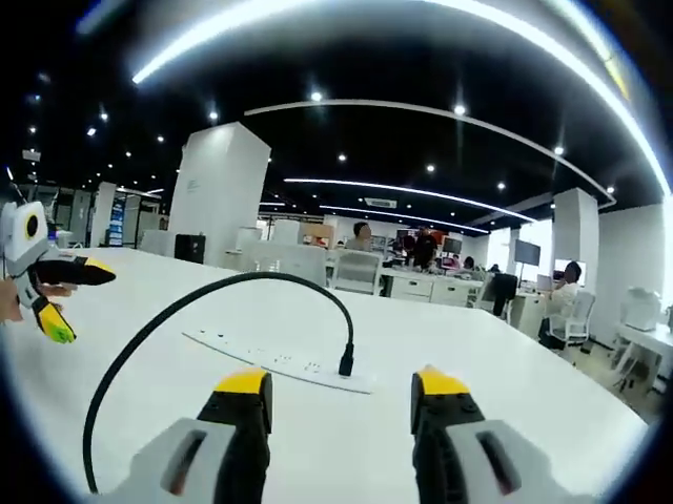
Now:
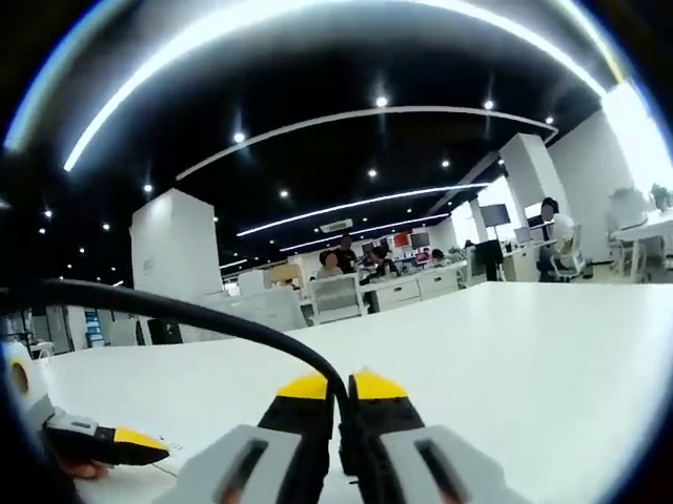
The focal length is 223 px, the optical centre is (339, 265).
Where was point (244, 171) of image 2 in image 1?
[311, 126]
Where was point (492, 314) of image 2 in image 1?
[465, 334]
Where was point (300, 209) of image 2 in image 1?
[351, 175]
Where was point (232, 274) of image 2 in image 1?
[267, 213]
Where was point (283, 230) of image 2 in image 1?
[329, 189]
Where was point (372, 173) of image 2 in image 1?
[430, 168]
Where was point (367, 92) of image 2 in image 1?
[448, 96]
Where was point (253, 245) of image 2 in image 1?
[296, 193]
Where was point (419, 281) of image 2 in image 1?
[434, 284]
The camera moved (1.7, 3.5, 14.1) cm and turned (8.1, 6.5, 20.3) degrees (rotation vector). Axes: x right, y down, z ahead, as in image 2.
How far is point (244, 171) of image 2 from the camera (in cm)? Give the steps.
Same point in image 1: (311, 126)
Lens distortion: too large to triangulate
Depth ≈ 309.0 cm
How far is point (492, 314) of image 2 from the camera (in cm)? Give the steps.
Same point in image 1: (465, 334)
Lens distortion: too large to triangulate
Depth ≈ 35.1 cm
